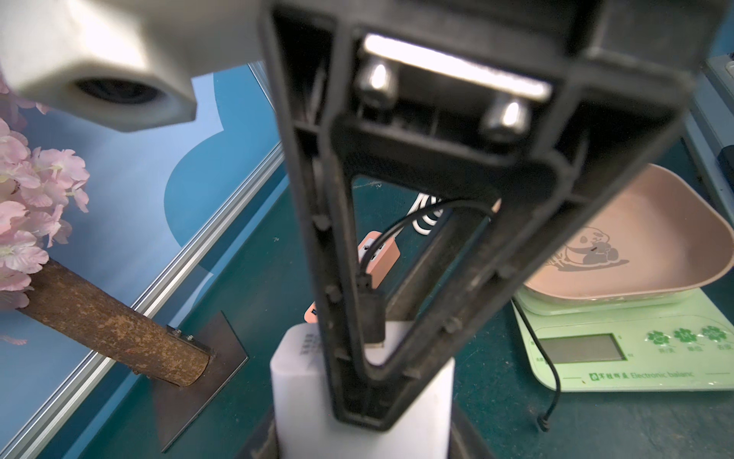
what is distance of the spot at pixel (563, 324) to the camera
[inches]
It's 8.7 inches away.
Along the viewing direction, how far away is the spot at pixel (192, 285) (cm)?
Looks like 49.6 centimetres.
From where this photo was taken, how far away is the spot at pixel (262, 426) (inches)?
I'd estimate 3.0 inches.
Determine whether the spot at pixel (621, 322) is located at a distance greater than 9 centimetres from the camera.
yes
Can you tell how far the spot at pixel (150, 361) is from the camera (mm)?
It's roughly 321 millimetres from the lens.
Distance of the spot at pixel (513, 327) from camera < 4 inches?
no
